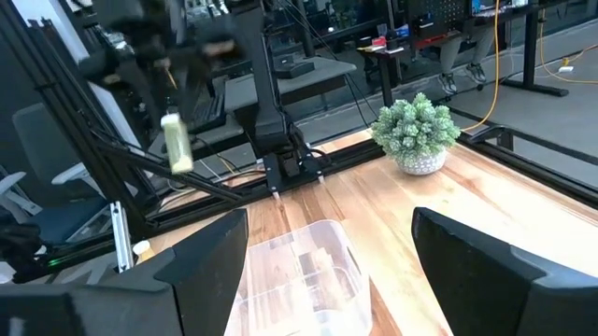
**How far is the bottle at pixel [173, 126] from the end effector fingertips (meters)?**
0.248 m.

